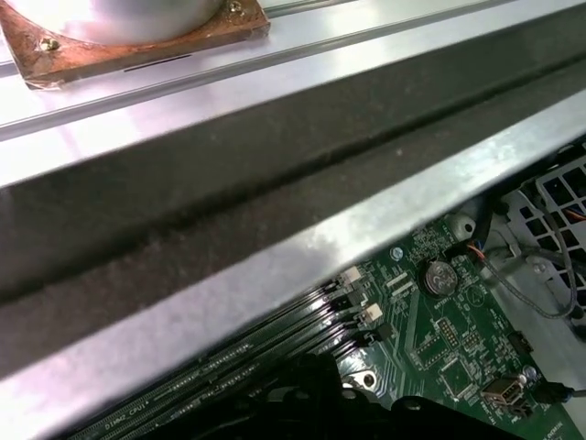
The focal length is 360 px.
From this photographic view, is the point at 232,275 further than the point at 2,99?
No

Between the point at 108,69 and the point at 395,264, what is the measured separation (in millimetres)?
206

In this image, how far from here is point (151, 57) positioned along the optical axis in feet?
0.738

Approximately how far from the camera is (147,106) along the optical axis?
220 mm

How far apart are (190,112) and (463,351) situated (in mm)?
214

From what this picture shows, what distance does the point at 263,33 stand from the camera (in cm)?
25.2

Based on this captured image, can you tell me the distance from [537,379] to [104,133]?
28.5 centimetres

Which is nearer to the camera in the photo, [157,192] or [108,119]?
[157,192]

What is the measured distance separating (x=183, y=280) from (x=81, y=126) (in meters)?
0.218

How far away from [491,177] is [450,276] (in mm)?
178

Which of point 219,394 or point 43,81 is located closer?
point 219,394

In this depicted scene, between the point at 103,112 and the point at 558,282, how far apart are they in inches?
12.30

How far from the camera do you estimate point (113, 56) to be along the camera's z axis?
0.700ft

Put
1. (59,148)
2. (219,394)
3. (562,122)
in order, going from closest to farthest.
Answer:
(562,122)
(219,394)
(59,148)

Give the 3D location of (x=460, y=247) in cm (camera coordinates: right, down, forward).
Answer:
(9.9, 1.3, 21.3)

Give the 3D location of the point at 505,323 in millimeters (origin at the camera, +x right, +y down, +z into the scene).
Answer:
(125, 58, 212)

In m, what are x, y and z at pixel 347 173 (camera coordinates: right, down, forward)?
(0.006, -0.005, 0.038)

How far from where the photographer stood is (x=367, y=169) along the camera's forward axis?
38 mm

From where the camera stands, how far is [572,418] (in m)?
0.216

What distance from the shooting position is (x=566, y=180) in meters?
0.214

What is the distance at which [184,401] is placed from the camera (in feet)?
0.513

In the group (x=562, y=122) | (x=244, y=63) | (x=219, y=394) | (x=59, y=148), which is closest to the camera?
(x=562, y=122)

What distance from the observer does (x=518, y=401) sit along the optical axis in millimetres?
192
